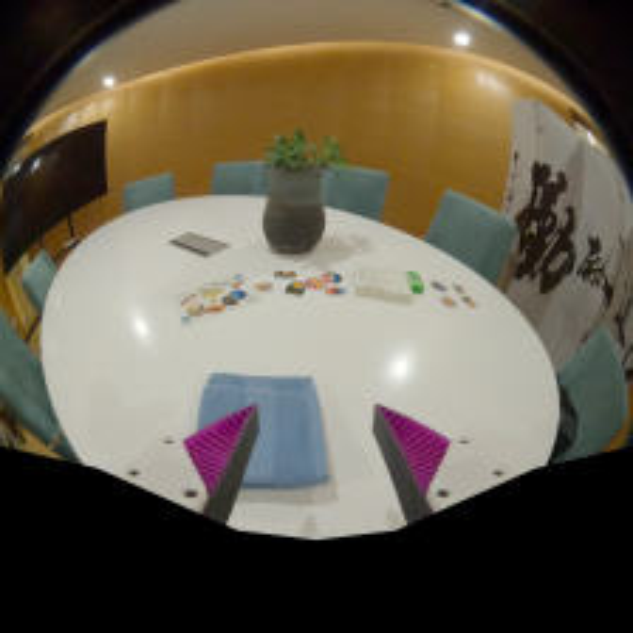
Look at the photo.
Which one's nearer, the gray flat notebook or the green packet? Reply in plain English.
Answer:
The green packet, it seems.
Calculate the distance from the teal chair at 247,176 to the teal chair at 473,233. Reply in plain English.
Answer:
Best guess: 1.591 m.
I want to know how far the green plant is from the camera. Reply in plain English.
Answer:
0.548 m, roughly.
